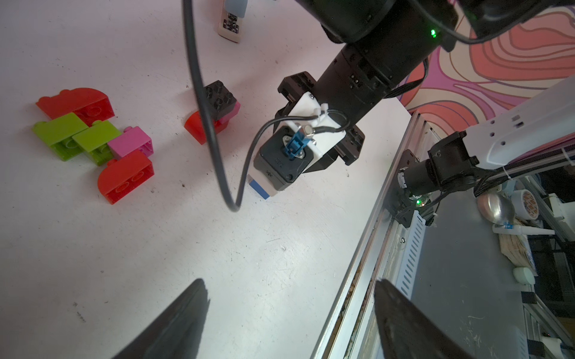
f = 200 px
Find the distance between point (74, 19) and the camera.
(1) 25 cm
(2) 53 cm
1
Find the distance between point (375, 276) and the camera.
(1) 33 cm
(2) 18 cm
1
Find the distance between point (418, 14) and the camera.
(1) 54 cm
(2) 14 cm
(3) 106 cm
(4) 28 cm
2
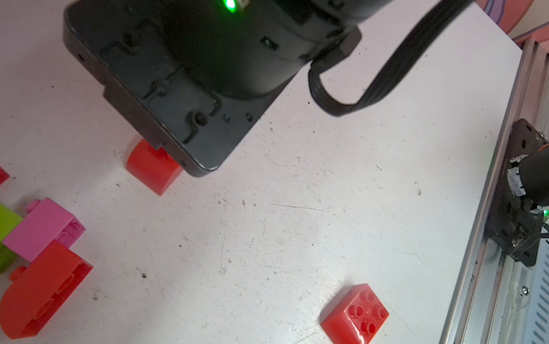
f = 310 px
Find the distance between point (401, 337) and the camera.
(1) 26 cm
(2) 14 cm
1
Find the distance between point (29, 188) and the camera.
(1) 31 cm
(2) 47 cm
(3) 21 cm
3
Find the distance between point (49, 104) and the camera.
(1) 14 cm
(2) 24 cm
(3) 8 cm
(4) 41 cm
2
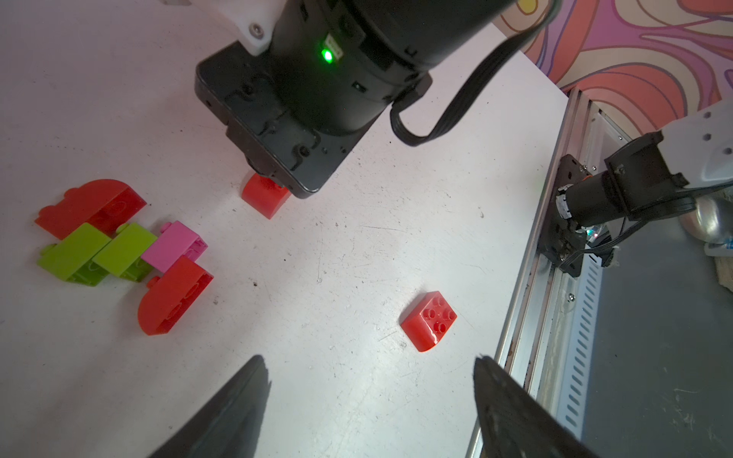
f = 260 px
Find the distance between point (180, 272) and the camera.
(1) 18 cm
(2) 37 cm
1
Find the distance between point (106, 84) and the camera.
(1) 39 cm
(2) 13 cm
(3) 8 cm
(4) 23 cm
4
Find the distance between point (264, 438) and the camera.
(1) 11 cm
(2) 6 cm
(3) 19 cm
3
